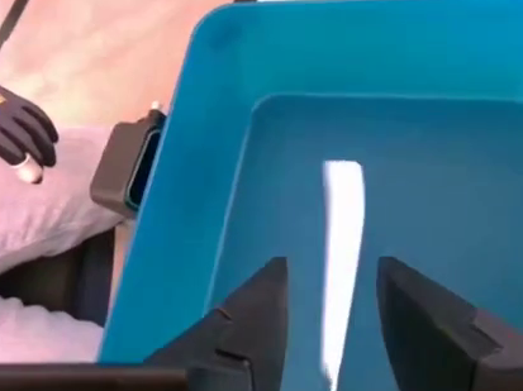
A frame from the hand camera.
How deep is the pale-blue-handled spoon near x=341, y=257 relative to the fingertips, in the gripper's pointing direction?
Approx. 97 millimetres
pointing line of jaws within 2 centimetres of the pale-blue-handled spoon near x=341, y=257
No
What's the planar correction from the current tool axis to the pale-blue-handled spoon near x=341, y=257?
Right: 9 millimetres, down: 43 millimetres
